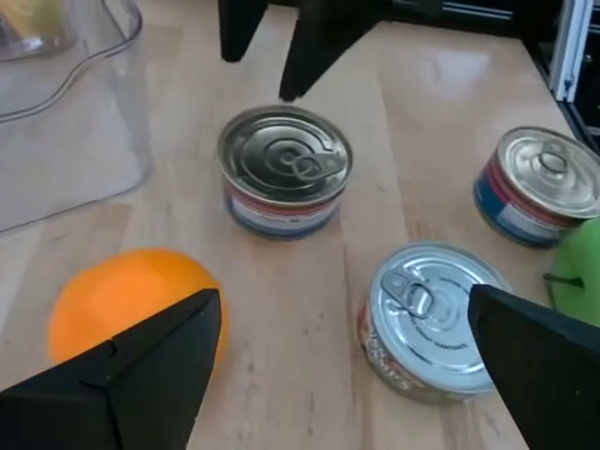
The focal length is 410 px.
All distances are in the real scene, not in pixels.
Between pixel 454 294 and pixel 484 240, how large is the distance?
8.5 centimetres

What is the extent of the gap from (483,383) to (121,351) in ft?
0.588

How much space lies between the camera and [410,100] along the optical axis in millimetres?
370

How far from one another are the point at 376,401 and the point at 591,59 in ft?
1.654

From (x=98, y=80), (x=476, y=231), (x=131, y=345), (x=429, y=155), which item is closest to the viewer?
(x=131, y=345)

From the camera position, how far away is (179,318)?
0.085m

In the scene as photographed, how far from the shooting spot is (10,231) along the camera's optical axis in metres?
0.245

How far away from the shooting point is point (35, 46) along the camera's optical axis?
0.344 m

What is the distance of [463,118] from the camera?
36.5 cm

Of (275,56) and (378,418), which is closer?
(378,418)

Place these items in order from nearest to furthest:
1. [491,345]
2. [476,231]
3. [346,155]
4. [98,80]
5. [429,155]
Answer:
[491,345], [98,80], [346,155], [476,231], [429,155]

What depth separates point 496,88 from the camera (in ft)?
1.318

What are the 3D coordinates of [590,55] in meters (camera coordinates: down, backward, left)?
(-0.203, -0.478, -0.349)

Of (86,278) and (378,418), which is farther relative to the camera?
(378,418)

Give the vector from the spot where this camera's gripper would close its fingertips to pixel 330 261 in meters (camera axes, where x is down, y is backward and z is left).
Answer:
(0.003, -0.151, -0.008)

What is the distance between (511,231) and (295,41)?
0.639ft

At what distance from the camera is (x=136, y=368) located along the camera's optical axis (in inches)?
2.58

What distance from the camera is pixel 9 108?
30.1cm

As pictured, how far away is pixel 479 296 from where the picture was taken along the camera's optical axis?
101 mm

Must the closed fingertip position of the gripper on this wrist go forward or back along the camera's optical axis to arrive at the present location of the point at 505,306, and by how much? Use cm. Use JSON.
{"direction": "back", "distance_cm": 2.1}

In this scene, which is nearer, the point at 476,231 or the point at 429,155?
the point at 476,231

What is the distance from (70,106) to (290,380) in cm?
18.0

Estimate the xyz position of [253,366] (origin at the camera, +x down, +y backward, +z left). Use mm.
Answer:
(76, -216, 25)

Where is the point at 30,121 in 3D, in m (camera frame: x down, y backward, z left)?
(-0.051, -0.200, 0.132)

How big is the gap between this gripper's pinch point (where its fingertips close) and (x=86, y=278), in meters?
0.122

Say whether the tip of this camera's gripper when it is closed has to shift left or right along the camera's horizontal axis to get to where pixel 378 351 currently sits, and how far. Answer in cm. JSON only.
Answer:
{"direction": "right", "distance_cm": 2.9}

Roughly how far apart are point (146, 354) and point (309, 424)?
0.159m
